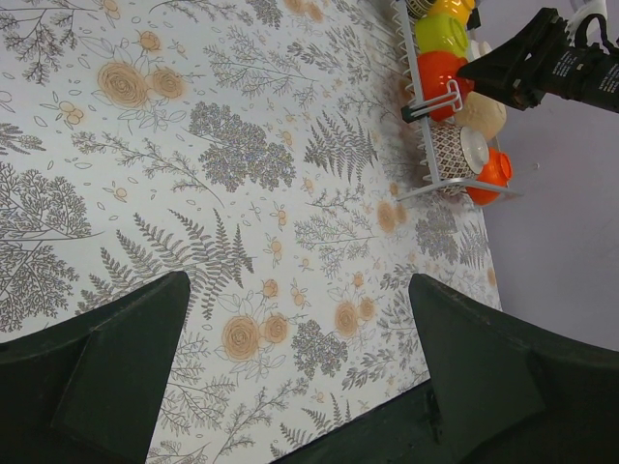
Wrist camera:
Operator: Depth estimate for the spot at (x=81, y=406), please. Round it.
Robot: Seen from the camera, the spot at (x=81, y=406) lies at a depth of 3 in.
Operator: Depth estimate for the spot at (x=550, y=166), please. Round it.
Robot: Seen from the camera, the spot at (x=550, y=166) lies at a depth of 29 in.
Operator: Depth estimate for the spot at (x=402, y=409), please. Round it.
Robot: Seen from the camera, the spot at (x=402, y=409) lies at a depth of 19 in.
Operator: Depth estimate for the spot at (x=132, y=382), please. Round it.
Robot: Seen from the camera, the spot at (x=132, y=382) lies at a depth of 4 in.
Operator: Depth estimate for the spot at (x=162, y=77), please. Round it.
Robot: Seen from the camera, the spot at (x=162, y=77) lies at a depth of 13 in.
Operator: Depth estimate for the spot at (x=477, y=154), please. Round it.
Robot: Seen from the camera, the spot at (x=477, y=154) lies at a depth of 22 in.
